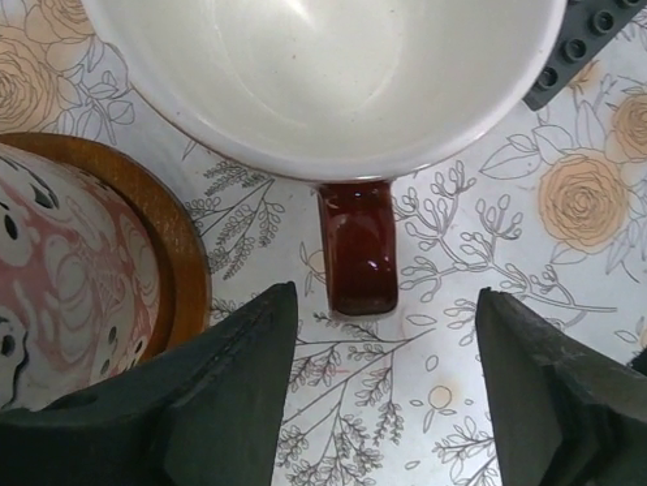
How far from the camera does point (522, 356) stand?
3.83 inches

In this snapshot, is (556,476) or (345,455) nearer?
(556,476)

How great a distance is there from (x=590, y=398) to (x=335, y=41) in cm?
15.6

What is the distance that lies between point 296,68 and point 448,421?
0.143m

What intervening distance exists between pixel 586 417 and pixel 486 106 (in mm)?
84

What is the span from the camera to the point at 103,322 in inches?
5.39

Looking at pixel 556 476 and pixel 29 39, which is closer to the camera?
pixel 556 476

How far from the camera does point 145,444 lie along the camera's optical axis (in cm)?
6.4

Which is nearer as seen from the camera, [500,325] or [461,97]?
[500,325]

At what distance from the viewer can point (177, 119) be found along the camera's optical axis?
121 mm

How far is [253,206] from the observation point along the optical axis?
0.688ft

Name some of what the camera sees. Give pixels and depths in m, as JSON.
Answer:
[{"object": "dark red cup", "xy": [323, 31], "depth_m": 0.194}, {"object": "pink cup", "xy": [37, 267], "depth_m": 0.107}, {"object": "handle", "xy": [357, 246], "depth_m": 0.132}]

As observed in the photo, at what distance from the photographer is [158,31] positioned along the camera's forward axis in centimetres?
13.4

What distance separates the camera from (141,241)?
181mm

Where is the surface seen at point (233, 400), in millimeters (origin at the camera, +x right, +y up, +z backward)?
(-15, -26, -96)

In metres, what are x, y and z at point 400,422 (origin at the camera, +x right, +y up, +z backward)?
(0.030, -0.069, -0.213)

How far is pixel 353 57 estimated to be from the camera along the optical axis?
0.195 m

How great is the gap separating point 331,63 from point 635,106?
12.7cm
